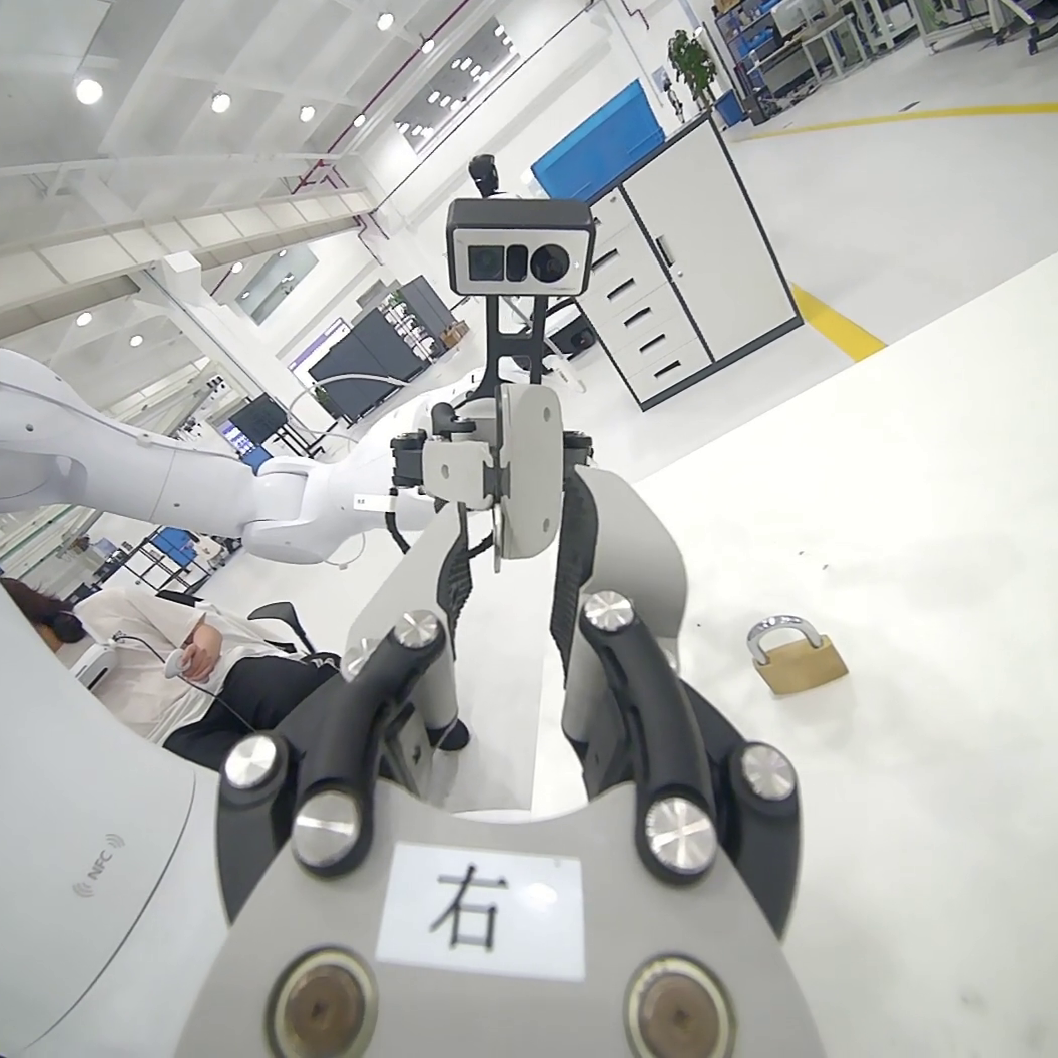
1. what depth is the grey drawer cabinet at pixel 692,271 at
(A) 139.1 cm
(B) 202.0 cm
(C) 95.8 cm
(B)
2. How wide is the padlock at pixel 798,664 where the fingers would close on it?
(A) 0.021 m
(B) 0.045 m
(B)
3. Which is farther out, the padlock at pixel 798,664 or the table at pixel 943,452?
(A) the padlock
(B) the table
(B)
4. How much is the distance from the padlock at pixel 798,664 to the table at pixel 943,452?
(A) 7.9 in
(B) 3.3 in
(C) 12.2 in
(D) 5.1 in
(A)
